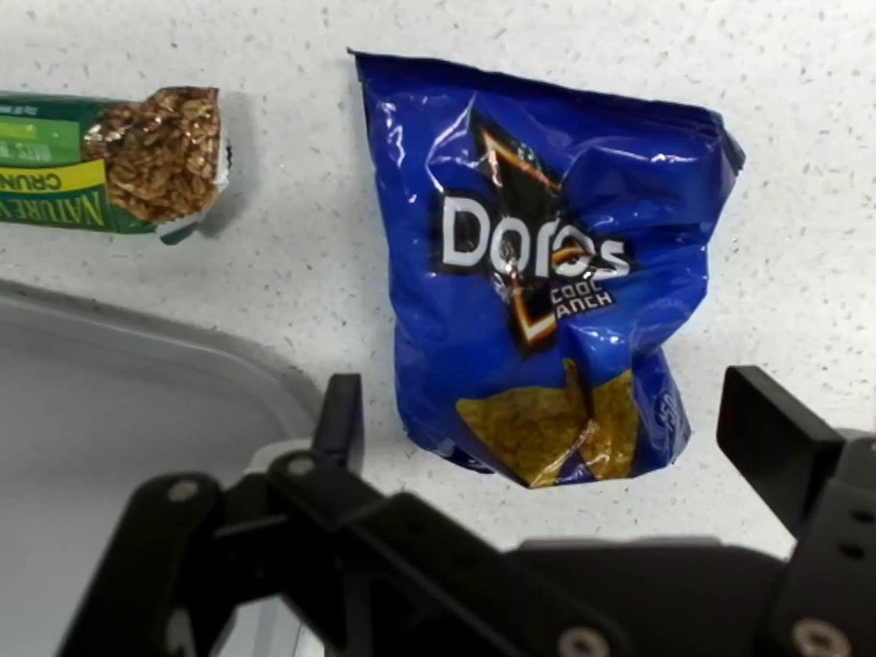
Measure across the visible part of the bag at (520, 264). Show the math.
Actual span ≈ 12.1 cm
Opposite edges: (483, 470), (553, 85)
Span in the image = sqrt((553 - 483)^2 + (470 - 85)^2) = 391 px
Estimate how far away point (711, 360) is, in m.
0.251
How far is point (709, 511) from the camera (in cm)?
27.8
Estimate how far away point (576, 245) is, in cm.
18.8
